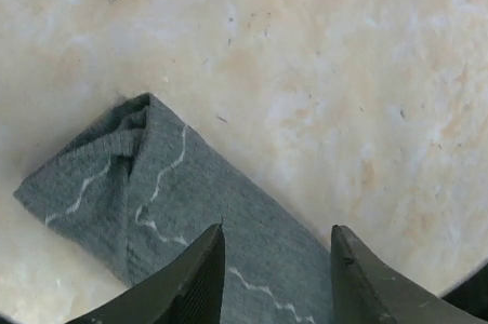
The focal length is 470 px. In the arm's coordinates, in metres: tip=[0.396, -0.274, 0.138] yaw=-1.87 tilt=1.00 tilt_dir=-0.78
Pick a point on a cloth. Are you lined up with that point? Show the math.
Cloth: pixel (137, 185)
Spot straight below the gripper: (160, 211)
Offset right in the image ≈ -0.015 m
Offset up in the image ≈ 0.013 m
Image right, in the arm's axes = (cos(yaw), sin(yaw)) = (cos(-1.87), sin(-1.87)) = (-0.295, -0.956)
Image up, in the arm's axes = (-sin(yaw), cos(yaw)) = (0.956, -0.295)
Move = offset right × image right + offset up × image up = -0.015 × (-0.295, -0.956) + 0.013 × (0.956, -0.295) = (0.017, 0.011) m
Target = tip + move = (0.396, -0.274) + (0.017, 0.011) = (0.413, -0.263) m
Length of the move = √(0.017² + 0.011²) = 0.02025 m
Lined up (within 0.02 m)? 0.02025 ≥ 0.02, so no
